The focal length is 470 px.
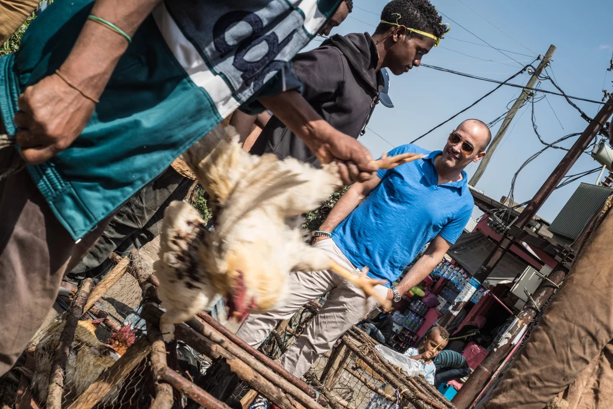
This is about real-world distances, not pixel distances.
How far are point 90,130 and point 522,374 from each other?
6.99ft

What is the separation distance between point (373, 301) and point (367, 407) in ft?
3.60

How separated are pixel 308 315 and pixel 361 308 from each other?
42.3 inches

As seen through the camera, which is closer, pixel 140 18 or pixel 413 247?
pixel 140 18

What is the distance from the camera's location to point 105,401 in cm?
186

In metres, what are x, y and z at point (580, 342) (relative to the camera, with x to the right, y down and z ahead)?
(1.24, 0.62, 2.12)

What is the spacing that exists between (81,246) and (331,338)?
6.83 feet

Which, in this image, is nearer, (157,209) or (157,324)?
(157,324)

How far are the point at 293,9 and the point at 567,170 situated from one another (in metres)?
9.59

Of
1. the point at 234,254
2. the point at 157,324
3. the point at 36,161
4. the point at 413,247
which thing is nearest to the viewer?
the point at 36,161

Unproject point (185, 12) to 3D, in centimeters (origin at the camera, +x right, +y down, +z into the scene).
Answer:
(-31, -49, 119)

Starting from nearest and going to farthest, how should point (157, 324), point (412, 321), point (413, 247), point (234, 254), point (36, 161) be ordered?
point (36, 161) → point (234, 254) → point (157, 324) → point (413, 247) → point (412, 321)

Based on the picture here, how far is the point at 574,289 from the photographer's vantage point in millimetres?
2213

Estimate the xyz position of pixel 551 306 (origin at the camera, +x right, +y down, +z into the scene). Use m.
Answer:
(1.20, 0.50, 2.30)

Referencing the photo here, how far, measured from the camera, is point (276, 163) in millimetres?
1486

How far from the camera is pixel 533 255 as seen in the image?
39.7 feet

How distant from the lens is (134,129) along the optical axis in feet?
3.89

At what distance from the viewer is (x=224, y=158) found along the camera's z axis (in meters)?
1.55

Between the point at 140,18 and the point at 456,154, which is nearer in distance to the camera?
the point at 140,18

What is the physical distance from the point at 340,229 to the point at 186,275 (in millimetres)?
1943

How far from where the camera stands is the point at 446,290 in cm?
1243

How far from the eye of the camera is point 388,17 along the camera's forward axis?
294cm

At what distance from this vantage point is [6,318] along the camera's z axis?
50.1 inches
